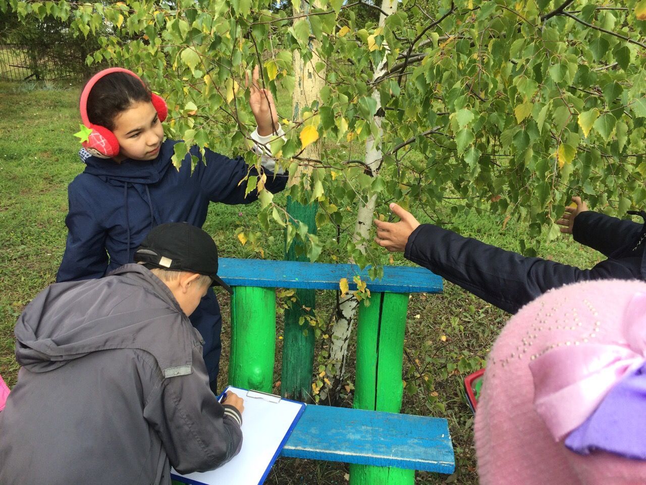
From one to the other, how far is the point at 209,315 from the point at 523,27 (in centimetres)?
163

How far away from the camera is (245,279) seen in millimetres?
2178

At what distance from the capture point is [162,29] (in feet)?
10.9

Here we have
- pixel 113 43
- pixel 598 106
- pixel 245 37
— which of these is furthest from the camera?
pixel 113 43

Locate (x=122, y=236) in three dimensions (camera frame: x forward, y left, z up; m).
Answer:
(1.88, 0.81, 0.02)

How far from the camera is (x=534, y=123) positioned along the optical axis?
4.71 feet

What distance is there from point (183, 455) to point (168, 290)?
506 millimetres

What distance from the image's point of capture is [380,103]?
1.92 meters

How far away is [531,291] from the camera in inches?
53.7

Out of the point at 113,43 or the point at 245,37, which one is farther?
the point at 113,43

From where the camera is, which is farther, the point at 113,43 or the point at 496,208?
the point at 113,43

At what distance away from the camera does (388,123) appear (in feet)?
8.07

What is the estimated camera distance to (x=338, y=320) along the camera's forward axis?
2.57 meters

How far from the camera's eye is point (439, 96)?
2176 mm

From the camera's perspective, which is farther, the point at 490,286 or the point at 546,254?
the point at 546,254

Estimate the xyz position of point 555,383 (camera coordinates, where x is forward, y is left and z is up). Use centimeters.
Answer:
(47, -24, -14)

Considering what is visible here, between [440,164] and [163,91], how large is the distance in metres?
1.77

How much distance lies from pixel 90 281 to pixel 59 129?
9.63 m

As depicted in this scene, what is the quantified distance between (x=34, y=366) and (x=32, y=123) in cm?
1080

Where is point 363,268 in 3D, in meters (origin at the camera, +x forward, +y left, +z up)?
(1.78, -0.15, -0.10)

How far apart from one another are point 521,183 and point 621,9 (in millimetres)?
759

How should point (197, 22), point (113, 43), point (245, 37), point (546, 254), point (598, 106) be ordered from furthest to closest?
point (546, 254) → point (113, 43) → point (245, 37) → point (598, 106) → point (197, 22)

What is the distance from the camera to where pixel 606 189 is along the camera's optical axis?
7.39ft
